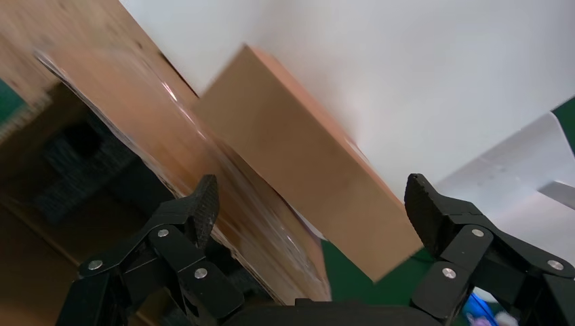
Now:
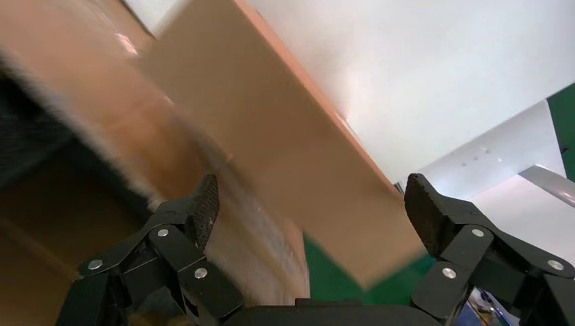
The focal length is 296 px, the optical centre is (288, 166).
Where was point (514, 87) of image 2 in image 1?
[498, 109]
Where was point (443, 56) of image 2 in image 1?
[433, 87]
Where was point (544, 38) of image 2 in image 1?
[516, 69]
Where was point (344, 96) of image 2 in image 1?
[357, 120]
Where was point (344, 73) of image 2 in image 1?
[356, 103]
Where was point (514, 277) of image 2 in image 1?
on the gripper
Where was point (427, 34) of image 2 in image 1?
[419, 71]
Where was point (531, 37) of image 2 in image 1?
[505, 69]
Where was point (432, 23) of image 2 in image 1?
[422, 63]
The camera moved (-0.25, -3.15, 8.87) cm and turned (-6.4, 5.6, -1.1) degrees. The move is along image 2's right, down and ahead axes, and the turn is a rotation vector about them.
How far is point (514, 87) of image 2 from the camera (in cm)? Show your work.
Match in image 1: (498, 109)
Lens distortion: small
Without the rotation = (498, 109) rotated by (6.4, -5.6, 1.1) degrees = (463, 82)
Parallax in x = 463 − 514 = -51 px
Pixels from centre = 463 − 288 = 175 px
Depth = (focal length × move right − pixels from centre × move ahead) ÷ parallax = (296 × (-0.25) − 175 × 8.87) ÷ (-51) = (-74 − 1552.25) ÷ (-51) = -1626.25 ÷ (-51) = 31.9 cm
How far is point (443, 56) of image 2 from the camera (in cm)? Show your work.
Match in image 1: (433, 87)
Lens distortion: small
Without the rotation = (433, 87) rotated by (6.4, -5.6, 1.1) degrees = (405, 57)
Parallax in x = 405 − 443 = -38 px
Pixels from centre = 405 − 288 = 117 px
Depth = (focal length × move right − pixels from centre × move ahead) ÷ parallax = (296 × (-0.25) − 117 × 8.87) ÷ (-38) = (-74 − 1037.79) ÷ (-38) = -1111.79 ÷ (-38) = 29.3 cm
